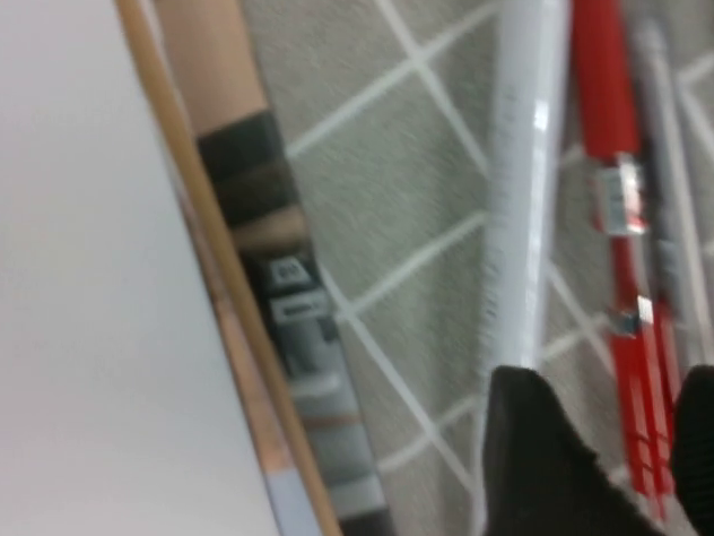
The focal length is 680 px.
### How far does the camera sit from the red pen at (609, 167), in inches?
approx. 6.2in

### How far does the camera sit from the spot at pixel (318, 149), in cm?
approx. 16.4cm

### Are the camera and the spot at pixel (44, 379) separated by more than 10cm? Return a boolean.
true

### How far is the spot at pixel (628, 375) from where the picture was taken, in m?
approx. 0.170m

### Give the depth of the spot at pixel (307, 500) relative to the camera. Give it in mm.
approx. 161mm

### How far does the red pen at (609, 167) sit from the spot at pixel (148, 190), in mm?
approx. 103mm

